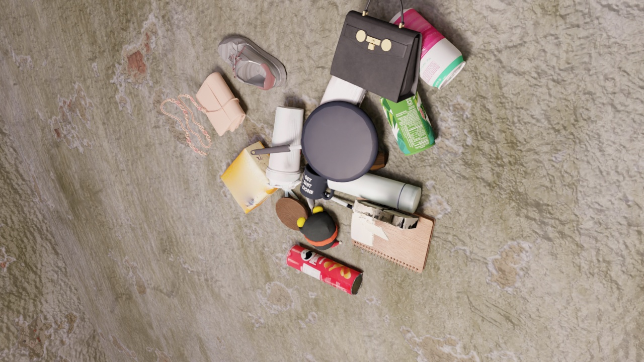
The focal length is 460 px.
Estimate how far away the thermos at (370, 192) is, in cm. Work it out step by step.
Edge pixels: (327, 180), (417, 207)
Physical size parallel to the image plane ≈ 23.2 cm
Size in pixels = √((417 − 327)² + (207 − 180)²) = 94 px
Distance from the camera = focal length × physical size / size in pixels = 460 × 23.2 / 94 = 113.5 cm
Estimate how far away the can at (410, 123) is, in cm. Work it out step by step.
Edge pixels: (384, 98), (408, 155)
Physical size parallel to the image plane ≈ 13.7 cm
Size in pixels = √((408 − 384)² + (155 − 98)²) = 62 px
Distance from the camera = focal length × physical size / size in pixels = 460 × 13.7 / 62 = 101.6 cm
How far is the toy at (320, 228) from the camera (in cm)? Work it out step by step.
Edge pixels: (312, 208), (338, 245)
Physical size parallel to the image plane ≈ 12.5 cm
Size in pixels = √((338 − 312)² + (245 − 208)²) = 45 px
Distance from the camera = focal length × physical size / size in pixels = 460 × 12.5 / 45 = 127.8 cm
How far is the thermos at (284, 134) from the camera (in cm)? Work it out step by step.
Edge pixels: (289, 107), (282, 189)
Physical size parallel to the image plane ≈ 22.2 cm
Size in pixels = √((289 − 282)² + (189 − 107)²) = 82 px
Distance from the camera = focal length × physical size / size in pixels = 460 × 22.2 / 82 = 124.5 cm
